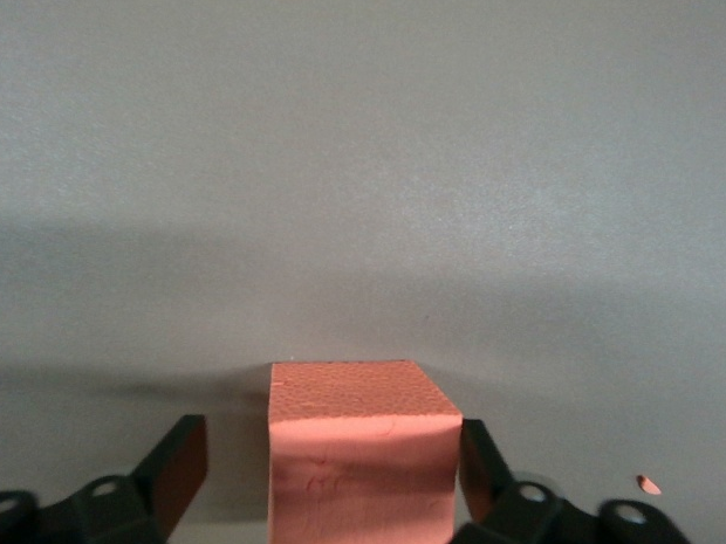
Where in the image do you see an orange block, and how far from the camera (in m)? (356, 452), 0.133m
